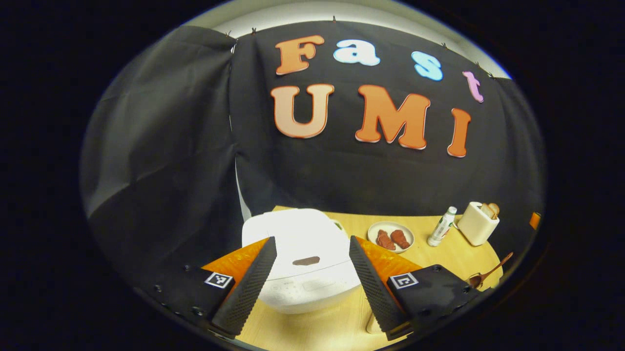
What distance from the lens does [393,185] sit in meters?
0.66

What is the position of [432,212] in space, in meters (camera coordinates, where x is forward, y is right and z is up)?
(0.651, 0.654, -0.219)

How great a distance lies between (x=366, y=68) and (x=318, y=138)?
438 millimetres

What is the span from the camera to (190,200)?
54.1 centimetres

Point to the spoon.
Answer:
(490,272)

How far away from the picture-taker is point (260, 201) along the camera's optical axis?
91.6 cm

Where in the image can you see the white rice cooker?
(302, 258)

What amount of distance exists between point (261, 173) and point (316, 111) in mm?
483

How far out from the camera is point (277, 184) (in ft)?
2.80

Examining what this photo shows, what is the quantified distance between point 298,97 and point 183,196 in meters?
0.71

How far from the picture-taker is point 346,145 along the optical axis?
0.64 metres

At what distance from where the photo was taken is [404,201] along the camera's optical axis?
0.67 meters

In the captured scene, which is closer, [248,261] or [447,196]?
[248,261]

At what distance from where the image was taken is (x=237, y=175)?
0.87 meters

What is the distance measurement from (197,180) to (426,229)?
3.437 ft

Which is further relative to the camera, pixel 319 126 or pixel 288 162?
pixel 288 162

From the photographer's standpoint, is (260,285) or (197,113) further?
(197,113)

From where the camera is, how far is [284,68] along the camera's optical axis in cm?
55.2

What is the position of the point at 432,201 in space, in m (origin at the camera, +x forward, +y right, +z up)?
(0.630, 0.620, -0.139)
